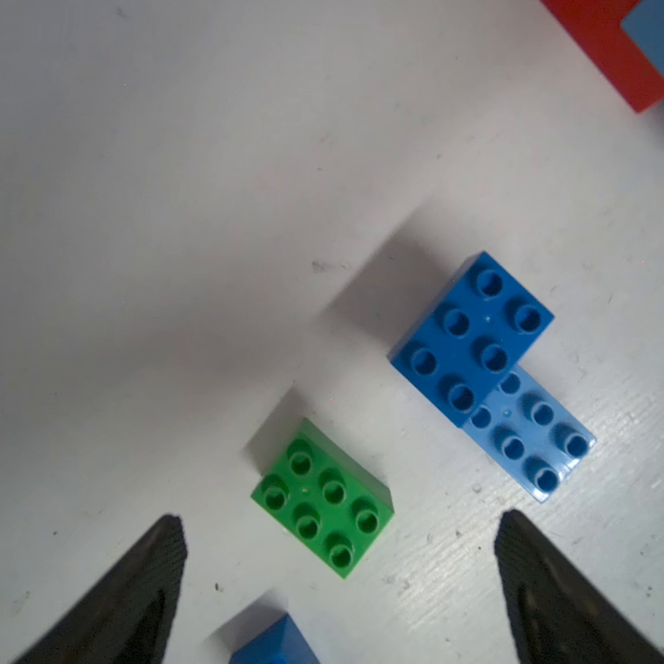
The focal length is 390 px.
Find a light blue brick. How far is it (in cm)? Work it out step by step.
Location: (534, 438)
Opposite edges: (500, 465), (558, 403)
Size in pixels = √((558 − 500)² + (465 − 403)²) = 85 px
True size ≈ 3.1 cm
Distance = focal length × true size ÷ size in pixels = 390 × 3.1 ÷ 85 = 14.2 cm
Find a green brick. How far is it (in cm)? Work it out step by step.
Location: (322, 497)
Opposite edges: (278, 457), (373, 540)
Size in pixels = √((373 − 278)² + (540 − 457)²) = 126 px
True size ≈ 4.8 cm
Distance = focal length × true size ÷ size in pixels = 390 × 4.8 ÷ 126 = 14.9 cm
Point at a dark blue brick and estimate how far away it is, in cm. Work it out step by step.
Location: (472, 335)
Opposite edges: (421, 392), (518, 282)
Size in pixels = √((518 − 421)² + (392 − 282)²) = 147 px
True size ≈ 4.8 cm
Distance = focal length × true size ÷ size in pixels = 390 × 4.8 ÷ 147 = 12.7 cm
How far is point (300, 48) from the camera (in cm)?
17.3
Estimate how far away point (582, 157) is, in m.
0.17
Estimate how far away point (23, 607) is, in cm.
17.6
